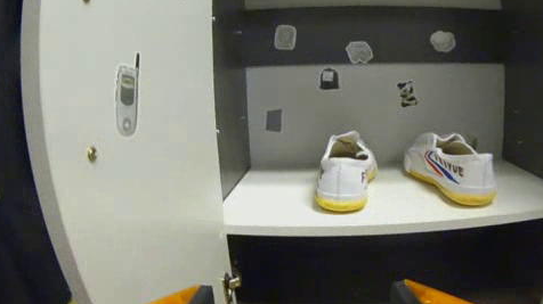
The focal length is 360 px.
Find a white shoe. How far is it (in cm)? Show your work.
Position in the image: (349, 164)
Edges: (321, 166), (374, 177)
Size in pixels = sqrt((374 - 321)^2 + (177 - 166)^2) = 54 px
Actual size ≈ 6.9 cm
Distance from the camera = focal length * actual size / size in pixels = 360 * 6.9 / 54 = 46.0 cm
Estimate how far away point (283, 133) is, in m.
0.665
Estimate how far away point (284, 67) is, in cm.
64.8
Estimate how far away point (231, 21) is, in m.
0.540
